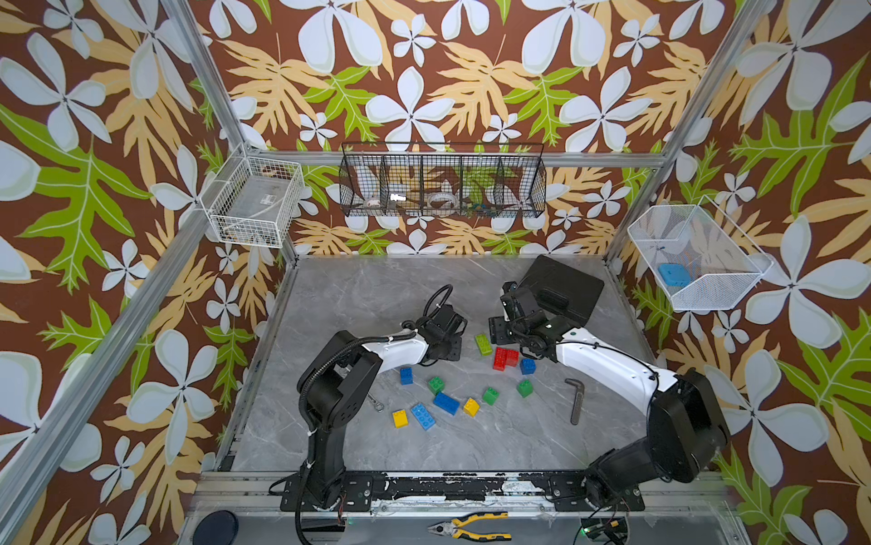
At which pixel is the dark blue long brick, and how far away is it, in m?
(451, 405), 0.877 m
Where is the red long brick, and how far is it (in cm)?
(503, 358), 94.9 cm
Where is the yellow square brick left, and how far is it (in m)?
(400, 418), 0.847 m
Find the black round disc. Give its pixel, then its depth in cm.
(218, 527), 69.5 cm
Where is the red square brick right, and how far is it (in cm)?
(511, 357), 93.9 cm
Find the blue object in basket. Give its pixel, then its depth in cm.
(674, 274), 82.3 cm
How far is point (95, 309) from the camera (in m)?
0.528
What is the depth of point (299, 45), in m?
0.752
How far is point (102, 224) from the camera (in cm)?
54.3
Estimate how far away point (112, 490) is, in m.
0.556
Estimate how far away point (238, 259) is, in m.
0.932
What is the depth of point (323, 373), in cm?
52.5
